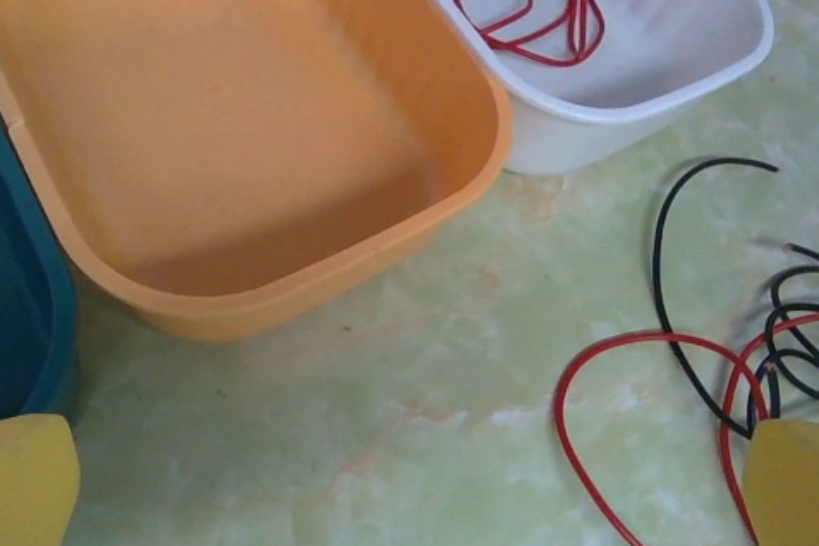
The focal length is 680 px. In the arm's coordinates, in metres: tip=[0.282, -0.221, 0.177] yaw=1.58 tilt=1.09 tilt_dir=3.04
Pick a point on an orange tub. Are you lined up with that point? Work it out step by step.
Orange tub: at (242, 105)
Where the gripper would land if it went straight down: (314, 535)
Offset right in the picture ≈ -0.048 m
Offset up in the picture ≈ 0.173 m
Picture right, in the arm's axes = (cos(yaw), sin(yaw)) = (cos(1.58), sin(1.58)) = (-0.009, 1.000)
Picture up, in the arm's axes = (-sin(yaw), cos(yaw)) = (-1.000, -0.009)
Move = offset right * picture right + offset up * picture up = -0.048 * (-0.009, 1.000) + 0.173 * (-1.000, -0.009) = (-0.173, -0.050) m
New position = tip + move = (0.282, -0.221) + (-0.173, -0.050) = (0.109, -0.271) m
Length of the move = sqrt((-0.173)^2 + (-0.050)^2) = 0.180 m
Lined up (within 0.02 m)? 0.180 >= 0.02, so no
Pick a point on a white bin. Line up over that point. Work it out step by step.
White bin: at (689, 16)
Where the gripper would land if it went straight down: (314, 535)
Offset right in the picture ≈ 0.171 m
Offset up in the picture ≈ 0.247 m
Picture right, in the arm's axes = (cos(yaw), sin(yaw)) = (cos(1.58), sin(1.58)) = (-0.009, 1.000)
Picture up, in the arm's axes = (-sin(yaw), cos(yaw)) = (-1.000, -0.009)
Move = offset right * picture right + offset up * picture up = 0.171 * (-0.009, 1.000) + 0.247 * (-1.000, -0.009) = (-0.249, 0.169) m
New position = tip + move = (0.282, -0.221) + (-0.249, 0.169) = (0.033, -0.052) m
Length of the move = sqrt((-0.249)^2 + 0.169^2) = 0.301 m
Lined up already (within 0.02 m)? 0.301 >= 0.02, so no
